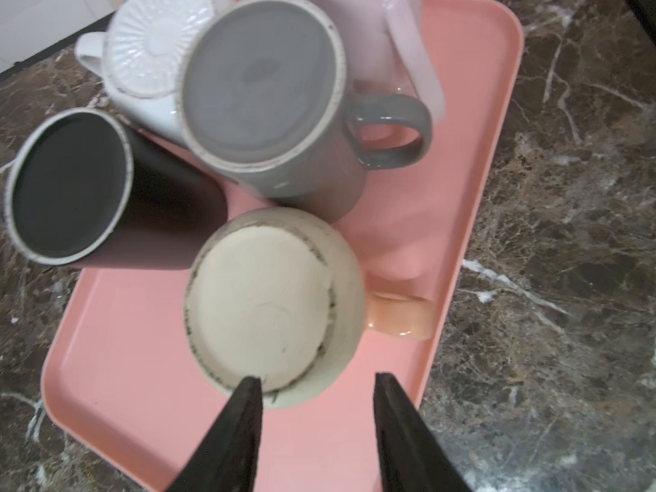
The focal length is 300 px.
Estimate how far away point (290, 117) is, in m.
0.12
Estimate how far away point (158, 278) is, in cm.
24.5
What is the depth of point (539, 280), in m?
0.19
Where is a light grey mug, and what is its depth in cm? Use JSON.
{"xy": [271, 111], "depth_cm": 12.1}
